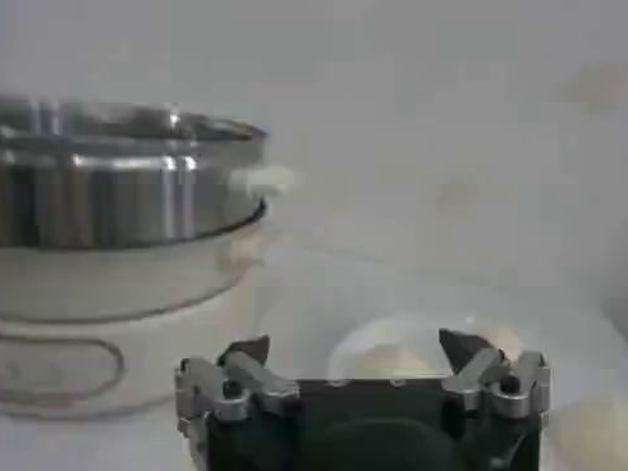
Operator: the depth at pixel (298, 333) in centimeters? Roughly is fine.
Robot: 50cm
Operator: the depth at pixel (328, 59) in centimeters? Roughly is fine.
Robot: 65cm
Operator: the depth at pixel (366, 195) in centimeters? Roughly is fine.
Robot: 69cm
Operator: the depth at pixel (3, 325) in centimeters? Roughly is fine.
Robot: 31cm
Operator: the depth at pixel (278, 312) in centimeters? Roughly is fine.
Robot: 53cm
